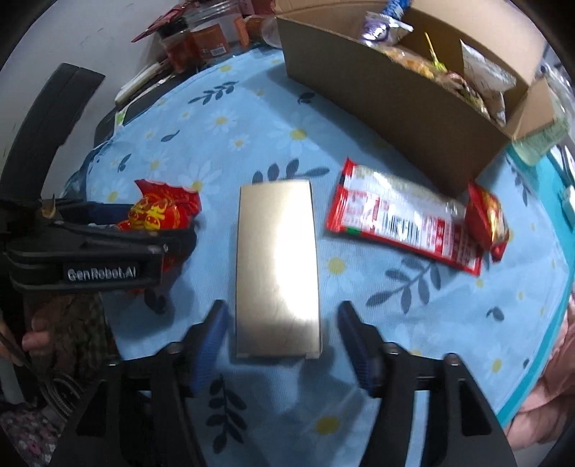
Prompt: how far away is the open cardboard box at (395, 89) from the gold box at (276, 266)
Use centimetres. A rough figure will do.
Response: Roughly 15 cm

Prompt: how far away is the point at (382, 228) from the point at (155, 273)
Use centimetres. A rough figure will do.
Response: Roughly 14 cm

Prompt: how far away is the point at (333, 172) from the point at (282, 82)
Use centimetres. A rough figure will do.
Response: Roughly 15 cm

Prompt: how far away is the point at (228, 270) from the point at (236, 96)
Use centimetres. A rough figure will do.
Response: Roughly 20 cm

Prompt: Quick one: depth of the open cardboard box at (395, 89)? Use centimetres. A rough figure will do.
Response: Roughly 11 cm

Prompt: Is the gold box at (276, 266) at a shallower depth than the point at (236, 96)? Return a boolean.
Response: True

